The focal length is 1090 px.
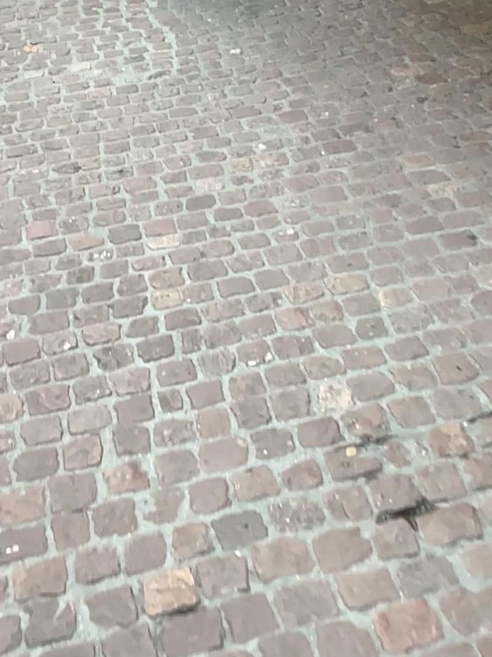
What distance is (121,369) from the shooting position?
2.63 metres

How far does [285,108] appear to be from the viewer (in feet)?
12.6

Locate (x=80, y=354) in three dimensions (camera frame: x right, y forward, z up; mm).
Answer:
(-408, 2705, -61)

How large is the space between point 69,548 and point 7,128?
218 centimetres

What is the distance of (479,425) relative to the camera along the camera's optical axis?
2.34 m

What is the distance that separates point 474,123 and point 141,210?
46.1 inches

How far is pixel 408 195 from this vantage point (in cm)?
322

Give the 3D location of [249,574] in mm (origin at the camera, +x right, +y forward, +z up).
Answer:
(6, 2062, -446)

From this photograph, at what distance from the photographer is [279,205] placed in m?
3.24

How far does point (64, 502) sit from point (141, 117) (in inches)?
76.8

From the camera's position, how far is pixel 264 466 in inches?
90.6

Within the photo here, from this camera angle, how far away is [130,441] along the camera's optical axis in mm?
2411

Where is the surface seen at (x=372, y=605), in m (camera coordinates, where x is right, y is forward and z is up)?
(0.22, 1.98, -0.48)

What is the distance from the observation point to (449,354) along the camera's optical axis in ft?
8.40

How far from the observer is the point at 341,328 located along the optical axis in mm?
2687
